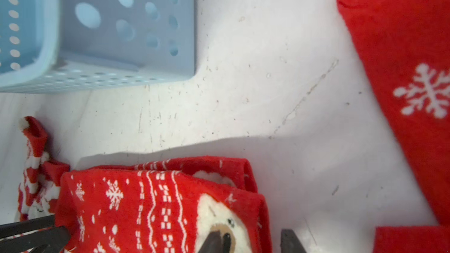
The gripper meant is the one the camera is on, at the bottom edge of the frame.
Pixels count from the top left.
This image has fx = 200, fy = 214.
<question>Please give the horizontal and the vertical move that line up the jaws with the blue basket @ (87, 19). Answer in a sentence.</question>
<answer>The sideways and vertical offset from the gripper's axis to the blue basket @ (87, 19) is 66 millimetres left and 88 millimetres up.</answer>
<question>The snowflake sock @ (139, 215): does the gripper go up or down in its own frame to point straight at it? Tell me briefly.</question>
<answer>Move down.</answer>
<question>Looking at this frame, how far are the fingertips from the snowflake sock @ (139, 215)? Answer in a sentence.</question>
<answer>From the end effector fingertips to the snowflake sock @ (139, 215) it is 100 millimetres.</answer>
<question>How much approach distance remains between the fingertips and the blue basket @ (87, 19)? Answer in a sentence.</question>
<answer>The axial distance from the jaws to the blue basket @ (87, 19) is 28 millimetres.</answer>
